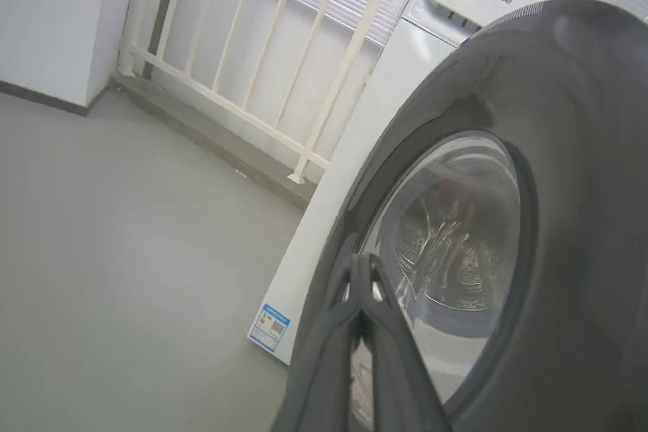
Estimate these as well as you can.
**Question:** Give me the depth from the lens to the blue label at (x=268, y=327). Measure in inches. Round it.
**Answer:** 25 in

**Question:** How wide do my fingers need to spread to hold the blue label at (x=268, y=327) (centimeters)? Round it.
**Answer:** 6 cm

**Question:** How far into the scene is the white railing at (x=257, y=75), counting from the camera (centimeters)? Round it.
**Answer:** 129 cm

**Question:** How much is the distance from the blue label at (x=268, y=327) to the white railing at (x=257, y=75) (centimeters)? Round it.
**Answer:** 110 cm

